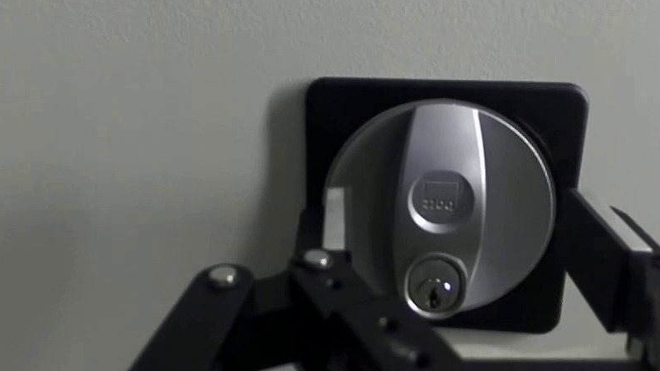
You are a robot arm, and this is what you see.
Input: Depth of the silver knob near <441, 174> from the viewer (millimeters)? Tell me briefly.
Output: Maybe 188 mm.
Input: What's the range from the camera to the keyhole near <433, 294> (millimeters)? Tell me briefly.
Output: It's about 197 mm away.
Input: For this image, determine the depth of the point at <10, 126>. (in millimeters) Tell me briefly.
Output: 220 mm or so.
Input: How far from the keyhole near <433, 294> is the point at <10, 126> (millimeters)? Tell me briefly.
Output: Straight line: 169 mm.
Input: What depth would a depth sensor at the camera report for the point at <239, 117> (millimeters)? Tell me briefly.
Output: I'd say 210 mm.
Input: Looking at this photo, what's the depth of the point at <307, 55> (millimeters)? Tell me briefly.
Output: Approximately 201 mm.
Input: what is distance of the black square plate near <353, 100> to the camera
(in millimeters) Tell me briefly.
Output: 196 mm, roughly.
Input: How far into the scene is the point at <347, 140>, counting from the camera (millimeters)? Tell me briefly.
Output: The camera is 199 mm from the point at <347, 140>.
